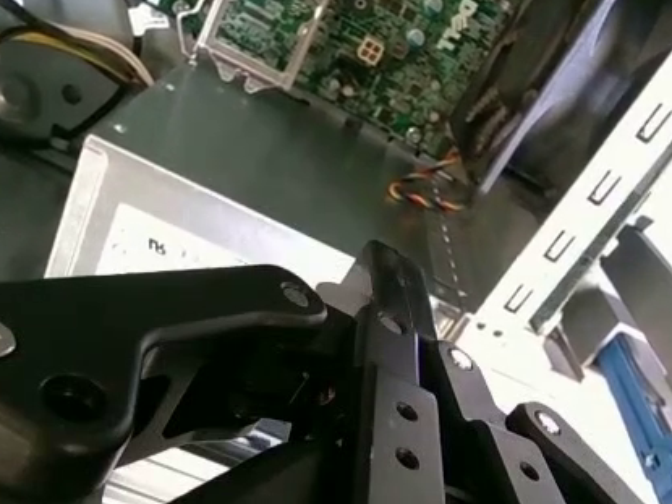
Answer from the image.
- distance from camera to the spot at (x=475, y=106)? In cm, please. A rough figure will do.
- 26 cm, roughly.
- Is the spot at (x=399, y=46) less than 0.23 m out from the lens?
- Nope
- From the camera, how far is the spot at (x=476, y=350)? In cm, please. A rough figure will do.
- Depth: 22 cm.
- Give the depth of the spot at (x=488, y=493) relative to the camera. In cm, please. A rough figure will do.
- Its depth is about 9 cm.
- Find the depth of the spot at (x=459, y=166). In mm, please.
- The camera is 306 mm from the spot at (x=459, y=166).
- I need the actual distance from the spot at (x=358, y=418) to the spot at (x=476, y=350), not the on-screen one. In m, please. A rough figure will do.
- Roughly 0.14 m.
